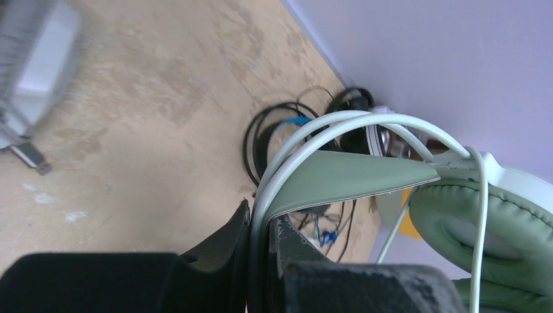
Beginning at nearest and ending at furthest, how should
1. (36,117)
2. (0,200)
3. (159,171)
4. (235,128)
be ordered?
1. (36,117)
2. (0,200)
3. (159,171)
4. (235,128)

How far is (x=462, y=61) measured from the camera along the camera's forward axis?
501mm

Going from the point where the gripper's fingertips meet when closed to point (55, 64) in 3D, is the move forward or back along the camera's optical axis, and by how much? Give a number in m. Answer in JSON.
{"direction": "forward", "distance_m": 0.078}

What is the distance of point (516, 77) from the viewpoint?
0.488 meters

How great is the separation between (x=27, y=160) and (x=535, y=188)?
1.373 feet

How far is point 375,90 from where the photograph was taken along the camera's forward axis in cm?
67.0

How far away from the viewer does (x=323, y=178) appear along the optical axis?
0.402ft

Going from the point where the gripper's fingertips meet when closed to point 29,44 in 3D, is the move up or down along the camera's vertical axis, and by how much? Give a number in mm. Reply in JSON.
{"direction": "up", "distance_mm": 113}

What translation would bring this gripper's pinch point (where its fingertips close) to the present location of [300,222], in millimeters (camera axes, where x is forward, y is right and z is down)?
(463, 50, 112)

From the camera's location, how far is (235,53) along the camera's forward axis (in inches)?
17.90

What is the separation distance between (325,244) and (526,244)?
548 mm

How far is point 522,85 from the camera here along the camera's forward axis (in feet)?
1.633

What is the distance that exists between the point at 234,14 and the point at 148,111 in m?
0.209

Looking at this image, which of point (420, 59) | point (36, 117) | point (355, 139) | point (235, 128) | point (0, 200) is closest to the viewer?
point (36, 117)

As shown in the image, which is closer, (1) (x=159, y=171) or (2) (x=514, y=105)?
(1) (x=159, y=171)

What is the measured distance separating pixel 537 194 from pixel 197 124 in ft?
1.264

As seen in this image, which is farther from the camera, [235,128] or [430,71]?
[430,71]

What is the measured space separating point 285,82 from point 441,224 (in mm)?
407

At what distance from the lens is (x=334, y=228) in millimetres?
710

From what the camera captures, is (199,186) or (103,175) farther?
(199,186)

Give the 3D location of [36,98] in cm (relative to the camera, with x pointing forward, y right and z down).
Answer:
(22.9, -20.1, -5.0)

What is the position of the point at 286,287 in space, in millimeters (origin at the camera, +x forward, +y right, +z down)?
(32, 1, 15)

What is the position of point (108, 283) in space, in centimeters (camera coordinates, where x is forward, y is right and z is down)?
(3.2, -2.0, 1.4)

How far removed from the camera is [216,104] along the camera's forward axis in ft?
1.445

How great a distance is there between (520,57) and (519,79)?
0.055 m

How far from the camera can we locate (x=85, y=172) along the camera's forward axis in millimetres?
329

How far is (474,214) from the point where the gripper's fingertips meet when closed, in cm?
13.0
